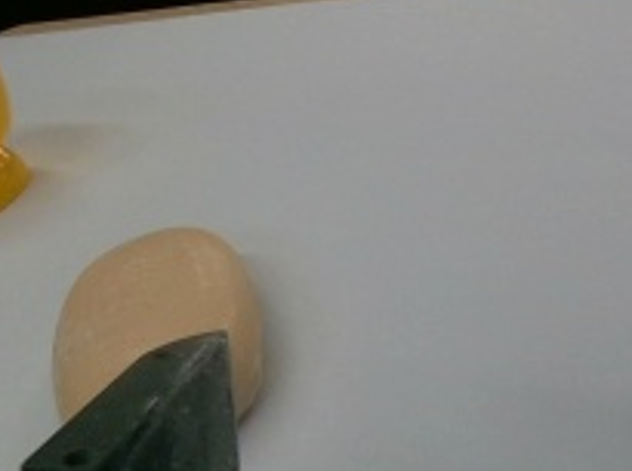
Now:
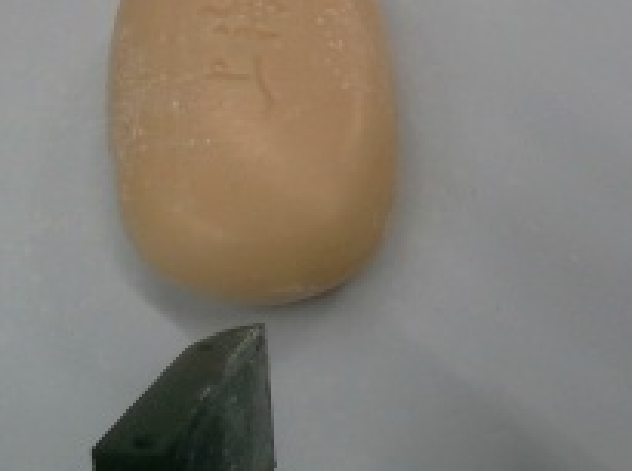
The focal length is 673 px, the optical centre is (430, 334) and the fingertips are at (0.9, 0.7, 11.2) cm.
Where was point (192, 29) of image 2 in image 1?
[102, 294]
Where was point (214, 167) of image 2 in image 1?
[114, 355]
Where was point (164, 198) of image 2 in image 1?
[83, 387]
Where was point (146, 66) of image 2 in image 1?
[73, 323]
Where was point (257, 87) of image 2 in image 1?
[142, 305]
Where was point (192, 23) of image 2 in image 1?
[102, 291]
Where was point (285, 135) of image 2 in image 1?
[163, 322]
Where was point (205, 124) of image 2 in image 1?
[108, 336]
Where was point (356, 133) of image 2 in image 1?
[216, 308]
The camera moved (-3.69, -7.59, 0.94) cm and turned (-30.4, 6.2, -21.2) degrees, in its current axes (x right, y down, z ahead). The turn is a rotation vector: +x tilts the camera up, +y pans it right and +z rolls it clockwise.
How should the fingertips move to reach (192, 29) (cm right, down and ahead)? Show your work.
Same point in image 1: (102, 294)
Lens distortion: small
With the camera's turn undone = (102, 294) rotated by (30.4, -6.2, 21.2) degrees = (31, -320)
Shift in y = -320 - 29 = -349 px
Pixels from centre = -320 - 334 = -654 px
Depth = (focal length * move down - pixels from centre * move ahead) / shift = (673 * (-7.59) - (-654) * 0.94) / (-349) = (-5108.07 - (-614.76)) / (-349) = -4493.31 / (-349) = 12.9 cm
Right of the camera = (x - centre x) * depth / focal length = (192 - 430) * 12.9 / 673 = -4.6 cm
Down from the camera = (y - centre y) * depth / focal length = (29 - 334) * 12.9 / 673 = -5.8 cm
From the fingertips = (right, down, depth) - fingertips = (-4.6, -5.8, 12.9) - (0.9, 0.7, 11.2) = (-5.5, -6.5, 1.7) cm
Would closing now pinch that exact spot? no
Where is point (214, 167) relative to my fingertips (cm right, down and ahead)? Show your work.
Same point in image 1: (114, 355)
Lens distortion: small
With the camera's turn undone = (114, 355) rotated by (30.4, -6.2, 21.2) degrees = (40, -214)
Shift in y = -214 - 167 = -381 px
Pixels from centre = -214 - 334 = -548 px
Depth = (focal length * move down - pixels from centre * move ahead) / shift = (673 * (-7.59) - (-548) * 0.94) / (-381) = (-5108.07 - (-515.12)) / (-381) = -4592.95 / (-381) = 12.1 cm
Right of the camera = (x - centre x) * depth / focal length = (214 - 430) * 12.1 / 673 = -3.9 cm
Down from the camera = (y - centre y) * depth / focal length = (167 - 334) * 12.1 / 673 = -3.0 cm
From the fingertips = (right, down, depth) - fingertips = (-3.9, -3.0, 12.1) - (0.9, 0.7, 11.2) = (-4.8, -3.7, 0.9) cm
Would closing now pinch that exact spot? no
